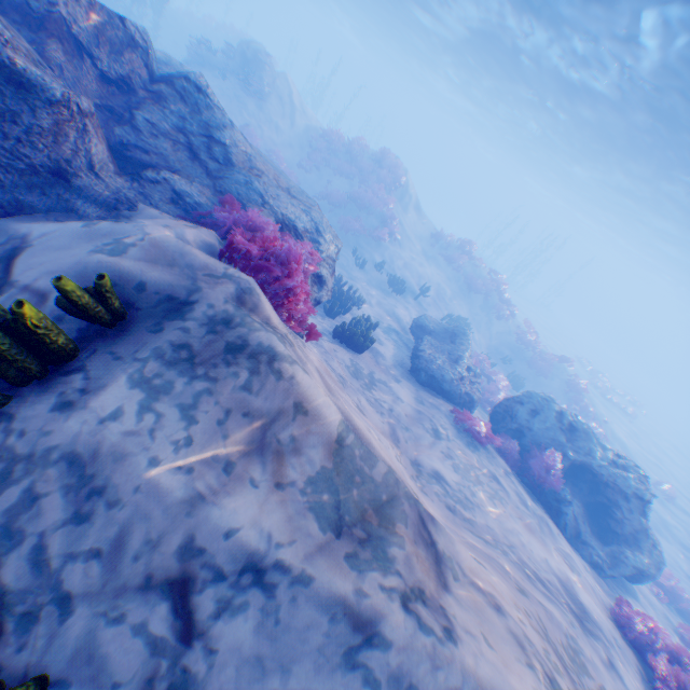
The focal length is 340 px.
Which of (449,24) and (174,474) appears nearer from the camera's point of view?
(174,474)

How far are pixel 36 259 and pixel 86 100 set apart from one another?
9.84ft

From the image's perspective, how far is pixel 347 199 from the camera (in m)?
21.2

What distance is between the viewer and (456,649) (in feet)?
8.25

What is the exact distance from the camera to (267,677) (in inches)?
89.4

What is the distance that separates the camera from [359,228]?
780 inches

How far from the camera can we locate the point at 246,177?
700 cm

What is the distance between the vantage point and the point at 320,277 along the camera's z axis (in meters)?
8.28

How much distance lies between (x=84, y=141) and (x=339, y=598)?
668cm

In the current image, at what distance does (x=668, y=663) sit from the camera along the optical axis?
5.86m

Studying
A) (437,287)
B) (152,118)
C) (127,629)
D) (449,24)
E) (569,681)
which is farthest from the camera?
(449,24)

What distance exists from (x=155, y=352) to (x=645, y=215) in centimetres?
4115

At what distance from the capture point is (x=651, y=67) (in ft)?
44.4

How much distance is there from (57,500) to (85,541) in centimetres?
37

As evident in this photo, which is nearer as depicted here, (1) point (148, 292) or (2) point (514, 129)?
(1) point (148, 292)

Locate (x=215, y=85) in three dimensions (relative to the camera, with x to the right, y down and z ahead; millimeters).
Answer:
(-7319, -14608, 19438)

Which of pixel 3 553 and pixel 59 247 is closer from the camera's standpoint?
pixel 3 553

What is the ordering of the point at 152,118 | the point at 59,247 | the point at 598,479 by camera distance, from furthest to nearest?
the point at 598,479 > the point at 152,118 > the point at 59,247

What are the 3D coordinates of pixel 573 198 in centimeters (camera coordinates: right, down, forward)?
(3055, -1957, 4622)

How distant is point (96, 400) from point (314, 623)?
2.35m

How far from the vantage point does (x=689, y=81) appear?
12781 mm

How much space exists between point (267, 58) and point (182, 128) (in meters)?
18.8

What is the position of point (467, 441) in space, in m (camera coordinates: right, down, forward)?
(3.09, 2.44, 8.72)
